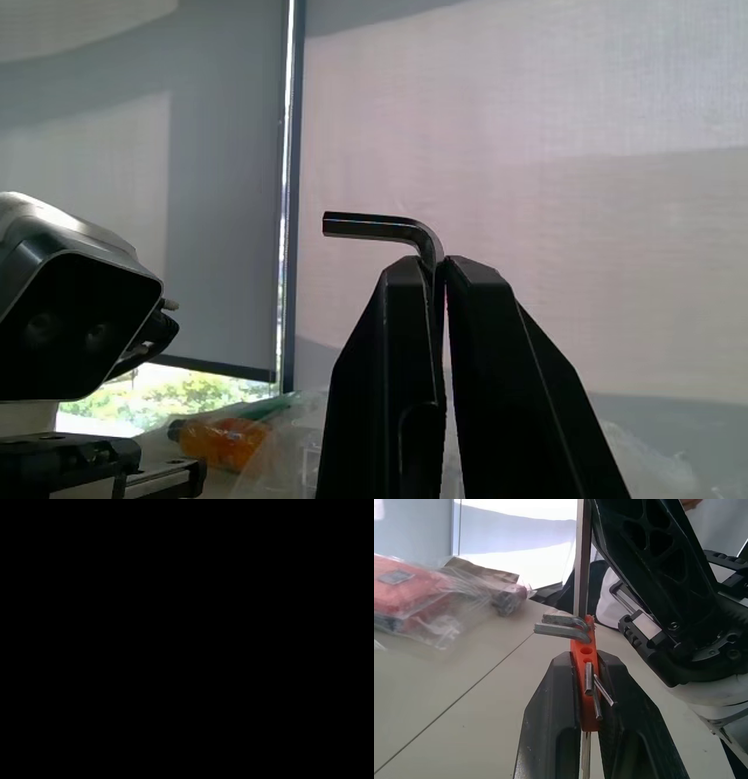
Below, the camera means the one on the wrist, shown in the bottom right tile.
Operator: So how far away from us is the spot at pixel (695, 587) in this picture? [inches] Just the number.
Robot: 3.1
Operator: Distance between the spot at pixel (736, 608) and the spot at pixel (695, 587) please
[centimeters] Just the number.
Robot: 2.7
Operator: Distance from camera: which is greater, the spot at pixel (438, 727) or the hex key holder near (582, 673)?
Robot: spot at pixel (438, 727)
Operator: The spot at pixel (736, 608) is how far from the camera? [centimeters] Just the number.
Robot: 9.1
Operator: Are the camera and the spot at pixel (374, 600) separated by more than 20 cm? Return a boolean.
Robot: true
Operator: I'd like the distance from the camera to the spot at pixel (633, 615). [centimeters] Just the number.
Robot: 12.2
